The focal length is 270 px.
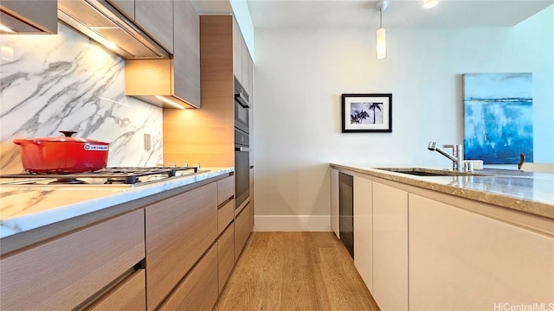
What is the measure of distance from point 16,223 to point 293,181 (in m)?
2.99

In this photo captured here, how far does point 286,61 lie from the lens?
334 centimetres

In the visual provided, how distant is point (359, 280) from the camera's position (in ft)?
6.43

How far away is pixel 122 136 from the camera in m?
1.62

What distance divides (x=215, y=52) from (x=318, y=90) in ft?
5.26

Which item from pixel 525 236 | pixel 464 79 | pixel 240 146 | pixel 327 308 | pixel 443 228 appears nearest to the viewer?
pixel 525 236

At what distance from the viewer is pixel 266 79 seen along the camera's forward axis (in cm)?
333

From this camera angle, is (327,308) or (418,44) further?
(418,44)

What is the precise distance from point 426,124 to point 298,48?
1851 millimetres

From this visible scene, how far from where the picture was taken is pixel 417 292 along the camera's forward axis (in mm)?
990

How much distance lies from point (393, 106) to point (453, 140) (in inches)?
32.9

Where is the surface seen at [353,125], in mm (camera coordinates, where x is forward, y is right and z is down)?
(3295, 950, -370)

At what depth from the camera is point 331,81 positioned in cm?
332

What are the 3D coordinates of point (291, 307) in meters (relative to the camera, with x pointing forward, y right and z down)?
(1.64, 0.09, 0.94)

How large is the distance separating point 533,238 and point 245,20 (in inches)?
109

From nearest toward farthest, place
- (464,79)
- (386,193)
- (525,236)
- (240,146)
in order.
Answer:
(525,236), (386,193), (240,146), (464,79)

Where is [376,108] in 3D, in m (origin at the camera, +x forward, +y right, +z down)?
(3.29, 1.24, -0.58)

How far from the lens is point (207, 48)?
81.2 inches

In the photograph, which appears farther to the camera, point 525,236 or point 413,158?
point 413,158

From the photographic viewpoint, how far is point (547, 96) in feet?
10.7

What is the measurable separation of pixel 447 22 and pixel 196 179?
356 cm

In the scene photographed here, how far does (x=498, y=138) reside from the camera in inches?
126

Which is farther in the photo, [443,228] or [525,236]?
[443,228]
